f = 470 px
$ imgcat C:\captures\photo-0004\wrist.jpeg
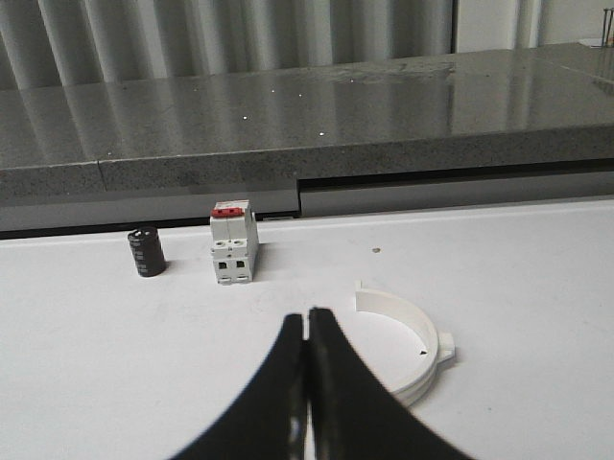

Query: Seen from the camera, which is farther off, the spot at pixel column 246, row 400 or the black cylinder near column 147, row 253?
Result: the black cylinder near column 147, row 253
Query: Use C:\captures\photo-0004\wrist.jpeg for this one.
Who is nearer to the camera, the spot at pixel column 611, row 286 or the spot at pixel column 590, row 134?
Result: the spot at pixel column 611, row 286
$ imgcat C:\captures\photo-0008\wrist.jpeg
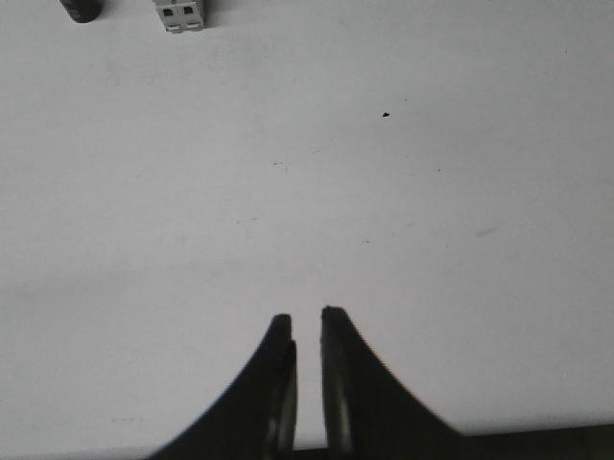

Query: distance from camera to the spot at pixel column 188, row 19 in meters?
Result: ~0.419m
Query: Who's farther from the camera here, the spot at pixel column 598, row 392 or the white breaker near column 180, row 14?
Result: the white breaker near column 180, row 14
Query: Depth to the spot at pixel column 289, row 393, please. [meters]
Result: ~0.084m
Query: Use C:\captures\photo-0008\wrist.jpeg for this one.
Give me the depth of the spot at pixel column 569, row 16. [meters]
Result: ~0.408m
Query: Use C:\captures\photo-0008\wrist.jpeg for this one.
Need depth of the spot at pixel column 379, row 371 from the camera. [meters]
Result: ~0.084m
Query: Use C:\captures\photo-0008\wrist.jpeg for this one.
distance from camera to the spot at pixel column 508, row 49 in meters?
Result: ~0.398m
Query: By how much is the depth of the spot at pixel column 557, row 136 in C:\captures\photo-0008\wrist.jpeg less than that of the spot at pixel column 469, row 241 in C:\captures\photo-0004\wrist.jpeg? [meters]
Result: 0.151m
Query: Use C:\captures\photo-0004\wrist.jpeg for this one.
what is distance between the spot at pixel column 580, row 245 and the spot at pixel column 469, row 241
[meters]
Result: ~0.106m
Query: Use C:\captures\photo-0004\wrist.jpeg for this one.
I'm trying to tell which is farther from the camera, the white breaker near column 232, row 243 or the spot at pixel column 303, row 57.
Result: the spot at pixel column 303, row 57
